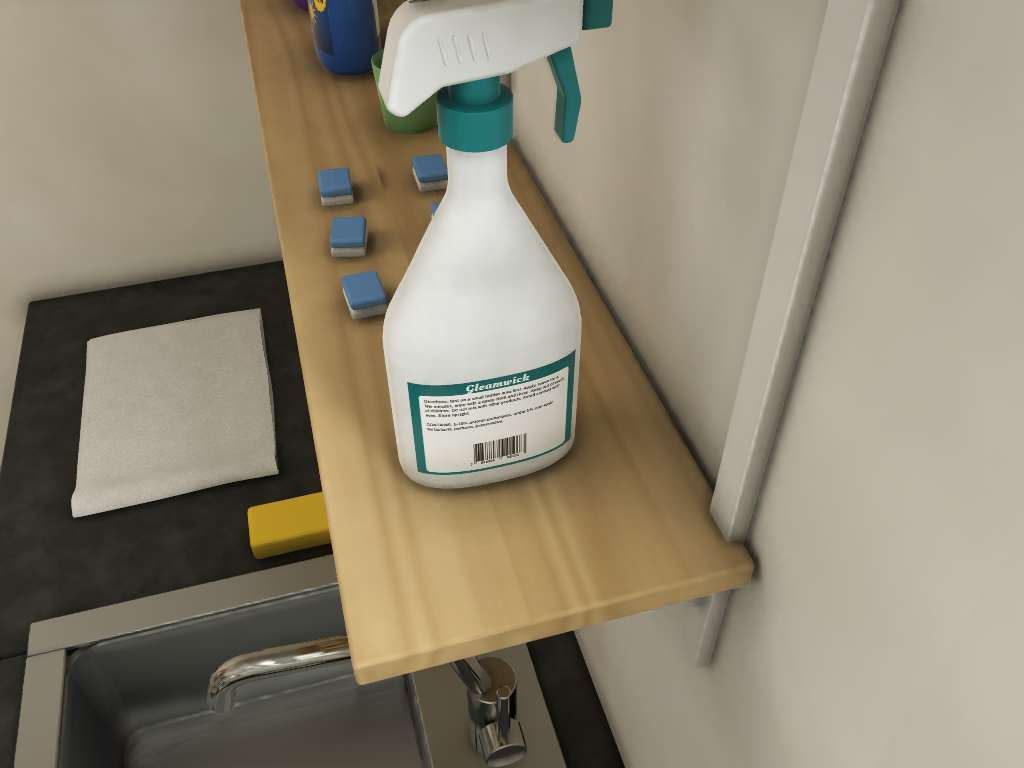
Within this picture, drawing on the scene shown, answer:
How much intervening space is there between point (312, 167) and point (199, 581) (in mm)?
517

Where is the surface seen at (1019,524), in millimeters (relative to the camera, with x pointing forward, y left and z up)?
(288, -163, -45)

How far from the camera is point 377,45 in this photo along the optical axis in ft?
2.96

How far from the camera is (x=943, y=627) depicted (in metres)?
0.34

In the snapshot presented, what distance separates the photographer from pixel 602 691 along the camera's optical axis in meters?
0.90

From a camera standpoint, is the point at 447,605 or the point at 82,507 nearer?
the point at 447,605

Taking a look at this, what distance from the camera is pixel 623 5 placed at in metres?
0.52

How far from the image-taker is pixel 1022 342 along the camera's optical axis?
0.27 meters

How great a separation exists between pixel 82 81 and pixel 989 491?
4.121 ft

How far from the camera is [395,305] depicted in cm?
44.8

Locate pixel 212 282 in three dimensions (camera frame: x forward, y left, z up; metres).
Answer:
(1.437, 0.479, 0.162)

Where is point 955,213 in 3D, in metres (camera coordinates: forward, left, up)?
(0.289, -0.143, 0.055)

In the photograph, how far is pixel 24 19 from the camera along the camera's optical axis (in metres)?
1.14

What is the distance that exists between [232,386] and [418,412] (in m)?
0.86

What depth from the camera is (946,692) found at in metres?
0.34

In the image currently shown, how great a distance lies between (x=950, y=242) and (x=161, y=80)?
1.20 meters

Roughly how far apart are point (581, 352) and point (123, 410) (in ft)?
2.78

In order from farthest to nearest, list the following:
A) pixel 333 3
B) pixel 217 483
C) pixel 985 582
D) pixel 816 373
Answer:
pixel 217 483
pixel 333 3
pixel 816 373
pixel 985 582

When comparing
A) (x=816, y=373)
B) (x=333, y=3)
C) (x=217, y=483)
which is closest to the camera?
(x=816, y=373)

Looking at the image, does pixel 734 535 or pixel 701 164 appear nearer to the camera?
pixel 701 164

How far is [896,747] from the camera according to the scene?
15.19 inches

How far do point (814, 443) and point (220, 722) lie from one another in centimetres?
94.0

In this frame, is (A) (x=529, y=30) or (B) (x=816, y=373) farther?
(B) (x=816, y=373)
